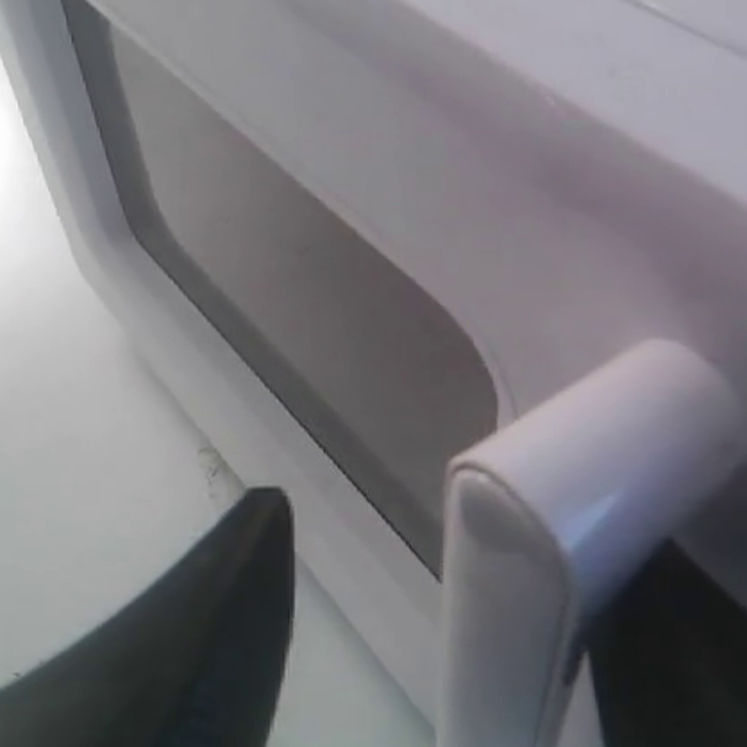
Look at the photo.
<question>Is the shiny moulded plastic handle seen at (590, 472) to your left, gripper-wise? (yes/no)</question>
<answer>no</answer>
